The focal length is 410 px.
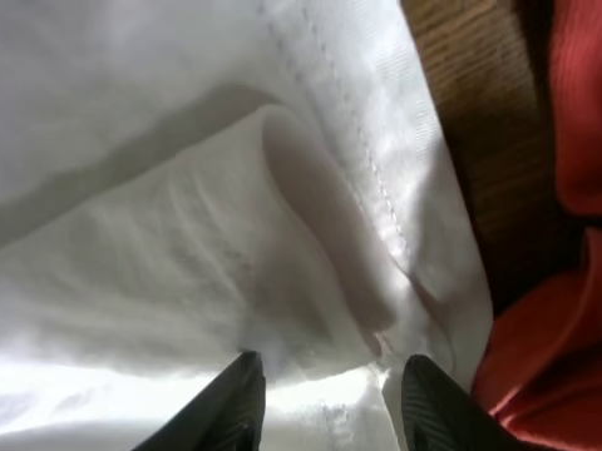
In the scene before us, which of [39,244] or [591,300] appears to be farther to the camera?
[39,244]

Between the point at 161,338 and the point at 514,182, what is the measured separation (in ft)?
0.28

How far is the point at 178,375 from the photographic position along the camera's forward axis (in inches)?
4.17

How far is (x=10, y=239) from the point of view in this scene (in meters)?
0.11

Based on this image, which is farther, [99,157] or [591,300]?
[99,157]

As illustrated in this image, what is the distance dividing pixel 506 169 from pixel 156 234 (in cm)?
7.3

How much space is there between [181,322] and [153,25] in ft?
0.21

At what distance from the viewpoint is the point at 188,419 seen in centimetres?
6.4

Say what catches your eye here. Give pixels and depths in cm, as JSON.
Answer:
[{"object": "layered white cloth", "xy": [122, 188], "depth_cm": 9.2}]

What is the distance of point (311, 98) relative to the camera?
0.244ft

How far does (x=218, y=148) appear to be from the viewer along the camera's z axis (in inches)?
3.21

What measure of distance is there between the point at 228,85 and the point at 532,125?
55 millimetres

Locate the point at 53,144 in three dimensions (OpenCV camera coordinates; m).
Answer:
(-0.053, -0.018, 0.092)

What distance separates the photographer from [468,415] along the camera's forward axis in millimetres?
62

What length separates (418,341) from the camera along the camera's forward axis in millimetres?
93

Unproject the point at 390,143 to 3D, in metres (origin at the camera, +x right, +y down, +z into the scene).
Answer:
(0.017, -0.015, 0.075)

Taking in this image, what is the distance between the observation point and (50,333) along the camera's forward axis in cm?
10.8
